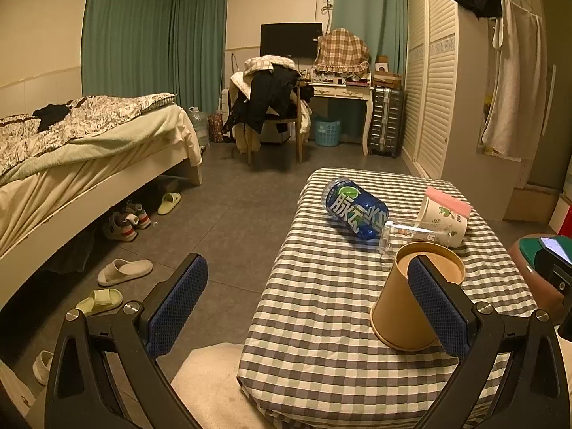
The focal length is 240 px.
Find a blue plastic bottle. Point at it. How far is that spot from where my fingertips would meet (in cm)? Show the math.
Where the fingertips would meet: at (306, 250), depth ~ 13.1 cm
Blue plastic bottle: at (363, 213), depth ~ 33.9 cm
Forward = object depth - fingertip depth = 33.9 - 13.1 = 20.8 cm
Right of the fingertips ~ 8.0 cm
Down from the fingertips ~ 0.3 cm
Straight-line distance = sqrt(forward**2 + right**2 + down**2) = sqrt(20.8**2 + 8.0**2 + 0.3**2) = 22.3 cm
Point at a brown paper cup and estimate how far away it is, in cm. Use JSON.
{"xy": [398, 320], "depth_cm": 18.8}
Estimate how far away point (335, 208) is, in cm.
39.1
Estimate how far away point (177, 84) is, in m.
2.97
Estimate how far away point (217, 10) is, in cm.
244.8
